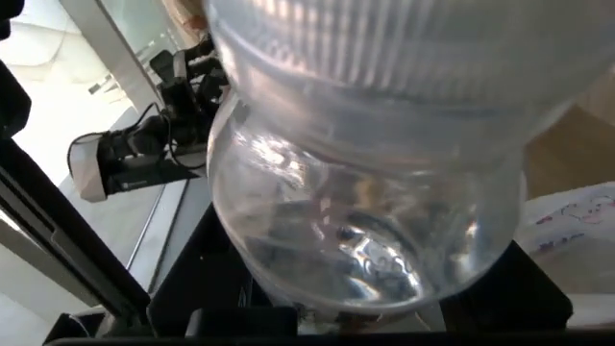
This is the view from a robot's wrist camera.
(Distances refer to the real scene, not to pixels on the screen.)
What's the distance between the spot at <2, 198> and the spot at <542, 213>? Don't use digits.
seventy-five centimetres
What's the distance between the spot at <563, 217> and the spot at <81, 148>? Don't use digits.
ninety-seven centimetres
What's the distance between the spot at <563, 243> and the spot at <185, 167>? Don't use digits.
seventy-three centimetres
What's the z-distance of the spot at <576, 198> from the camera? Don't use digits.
fifty-three centimetres
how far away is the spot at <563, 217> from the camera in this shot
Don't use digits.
fifty-four centimetres
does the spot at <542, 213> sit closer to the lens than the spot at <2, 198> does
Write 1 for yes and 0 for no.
0
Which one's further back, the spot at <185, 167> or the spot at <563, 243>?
the spot at <185, 167>
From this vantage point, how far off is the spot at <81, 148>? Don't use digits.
sixty-nine centimetres
